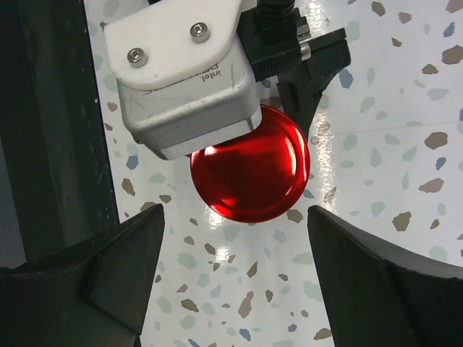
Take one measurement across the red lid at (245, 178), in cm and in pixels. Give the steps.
Actual span ~ 6.3 cm
Endpoints: (207, 205), (304, 137)
Apparent span = sqrt((304 - 207)**2 + (205 - 137)**2) = 118 px
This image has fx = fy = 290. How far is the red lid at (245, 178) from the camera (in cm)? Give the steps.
Depth = focal length * actual span / apparent span = 290 * 6.3 / 118 = 15.5 cm
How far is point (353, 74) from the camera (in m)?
0.247
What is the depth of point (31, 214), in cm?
30.0
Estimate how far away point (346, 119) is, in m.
0.254
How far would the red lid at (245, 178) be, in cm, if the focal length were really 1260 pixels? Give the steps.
Depth = focal length * actual span / apparent span = 1260 * 6.3 / 118 = 67.3 cm
